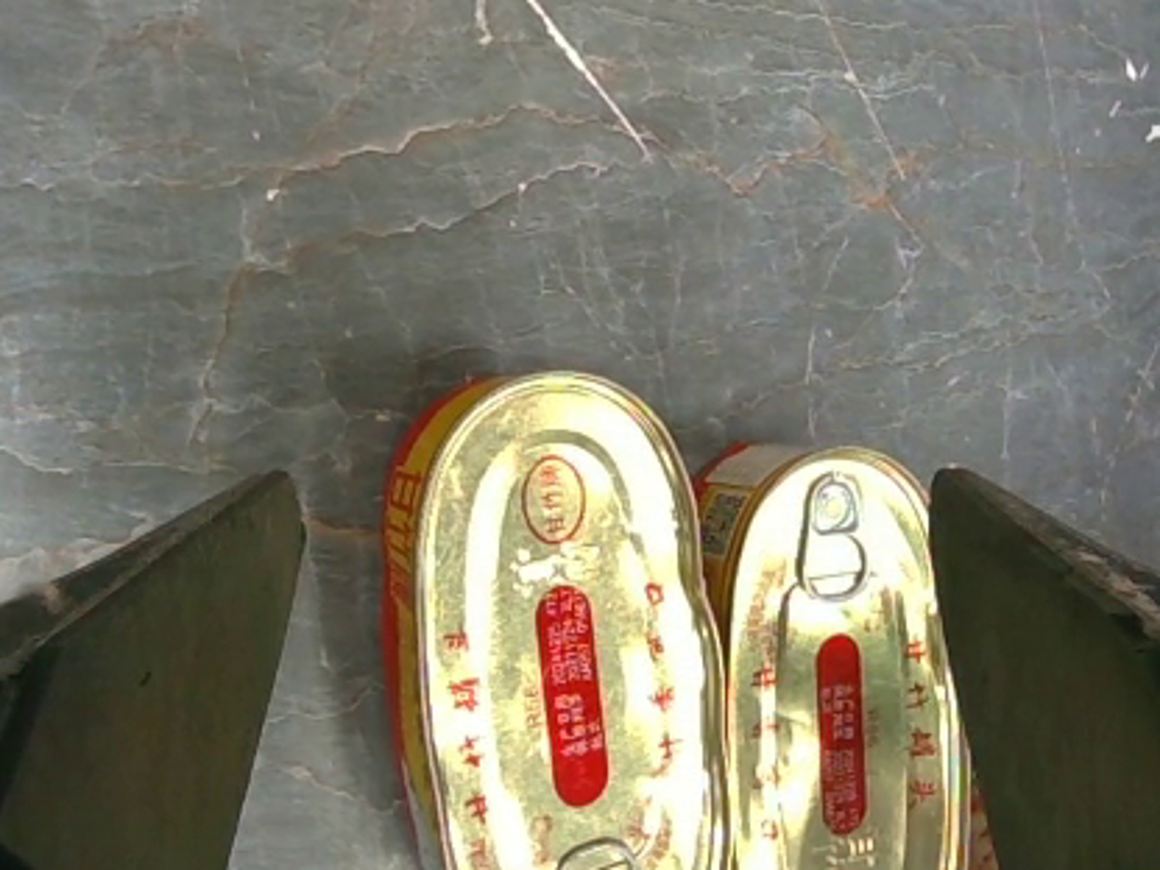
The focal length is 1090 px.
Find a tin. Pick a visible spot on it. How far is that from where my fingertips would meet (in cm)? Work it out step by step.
Where the fingertips would meet: at (607, 493), depth ≈ 14.9 cm
Tin: at (556, 676), depth ≈ 24.1 cm
Forward = object depth − fingertip depth = 24.1 − 14.9 = 9.2 cm
Right of the fingertips ≈ -1.3 cm
Down from the fingertips ≈ 5.3 cm
Straight-line distance = √(forward² + right² + down²) = √(9.2² + (-1.3)² + 5.3²) = 10.7 cm
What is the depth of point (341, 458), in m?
0.261
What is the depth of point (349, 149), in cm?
26.5
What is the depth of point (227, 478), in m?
0.250
